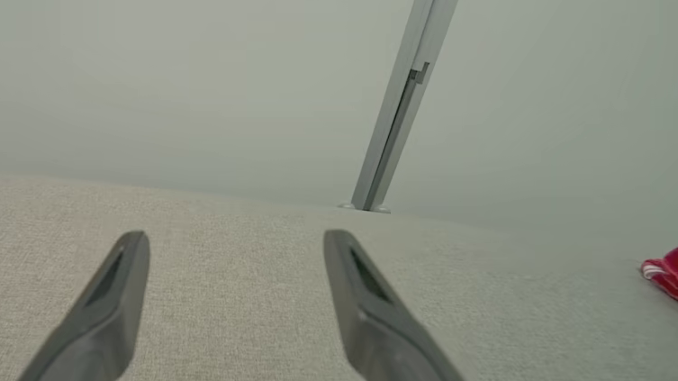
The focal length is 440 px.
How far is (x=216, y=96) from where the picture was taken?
660 millimetres

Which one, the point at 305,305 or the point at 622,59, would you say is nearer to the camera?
the point at 305,305

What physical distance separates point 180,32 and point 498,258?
494mm

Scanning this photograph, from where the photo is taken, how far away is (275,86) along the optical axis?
0.679 metres

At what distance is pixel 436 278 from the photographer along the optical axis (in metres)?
0.403

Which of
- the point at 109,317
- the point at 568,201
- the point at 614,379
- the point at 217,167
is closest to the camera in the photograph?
the point at 109,317

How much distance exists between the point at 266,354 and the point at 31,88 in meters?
0.559

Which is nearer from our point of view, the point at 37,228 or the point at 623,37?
the point at 37,228

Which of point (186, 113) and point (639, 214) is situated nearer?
point (186, 113)

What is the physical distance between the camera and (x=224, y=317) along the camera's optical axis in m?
0.286

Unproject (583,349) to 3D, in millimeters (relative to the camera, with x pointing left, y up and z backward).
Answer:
(-177, -117, -369)

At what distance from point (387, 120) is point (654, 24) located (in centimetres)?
44.6

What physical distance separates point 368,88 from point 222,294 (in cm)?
49.6

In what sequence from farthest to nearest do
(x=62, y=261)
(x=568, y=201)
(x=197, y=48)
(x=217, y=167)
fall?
(x=568, y=201), (x=217, y=167), (x=197, y=48), (x=62, y=261)

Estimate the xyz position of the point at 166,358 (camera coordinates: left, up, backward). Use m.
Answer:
(0.099, -0.098, -0.244)

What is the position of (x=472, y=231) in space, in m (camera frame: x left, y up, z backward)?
(-0.142, -0.046, -0.529)

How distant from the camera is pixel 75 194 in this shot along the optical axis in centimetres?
38.8

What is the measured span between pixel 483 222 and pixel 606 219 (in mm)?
249

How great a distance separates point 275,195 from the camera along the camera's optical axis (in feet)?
2.509

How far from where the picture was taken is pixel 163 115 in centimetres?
64.8

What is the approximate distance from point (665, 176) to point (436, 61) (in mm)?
528

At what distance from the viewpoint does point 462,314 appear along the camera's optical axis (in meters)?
0.364

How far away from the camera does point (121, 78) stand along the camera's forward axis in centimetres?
60.5
